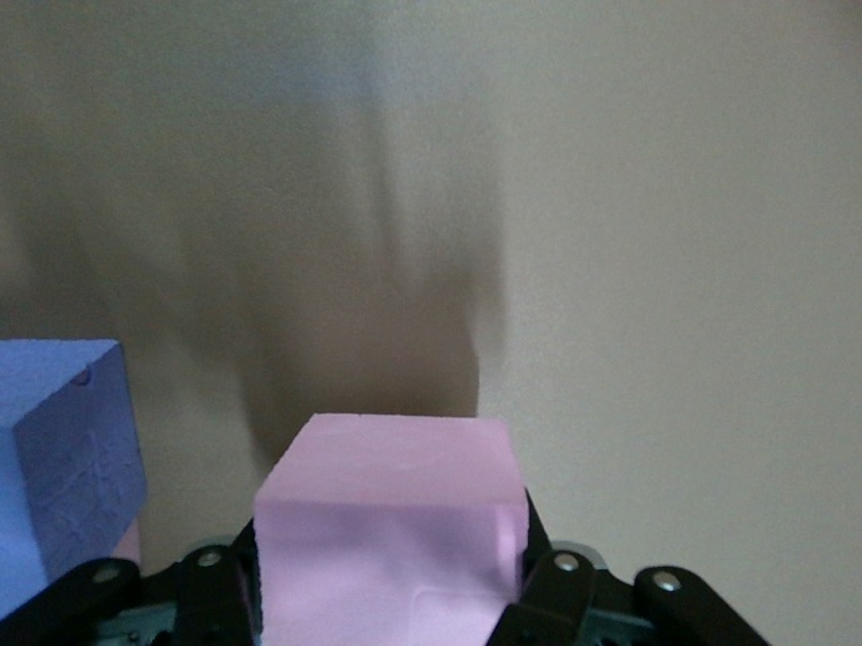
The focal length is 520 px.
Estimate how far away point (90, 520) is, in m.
0.145
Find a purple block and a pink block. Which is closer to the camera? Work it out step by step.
Purple block: at (73, 487), depth ≈ 13.7 cm
Pink block: at (391, 518), depth ≈ 11.6 cm
Compare the depths: 11.6 < 13.7
Closer: pink block
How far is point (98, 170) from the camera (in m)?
0.154
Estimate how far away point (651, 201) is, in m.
0.180
